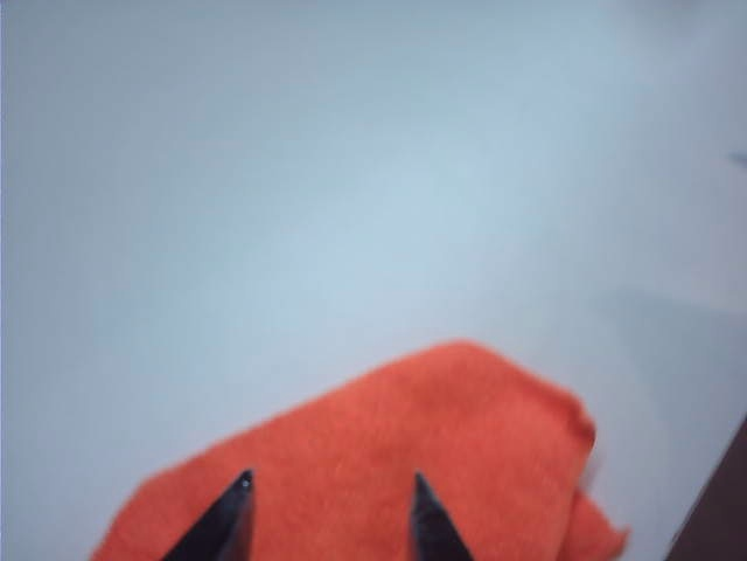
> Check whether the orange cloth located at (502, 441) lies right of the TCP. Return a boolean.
true
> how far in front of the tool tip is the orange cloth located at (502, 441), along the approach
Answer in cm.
8 centimeters
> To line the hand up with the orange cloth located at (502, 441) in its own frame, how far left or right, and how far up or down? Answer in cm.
right 5 centimeters; down 7 centimeters
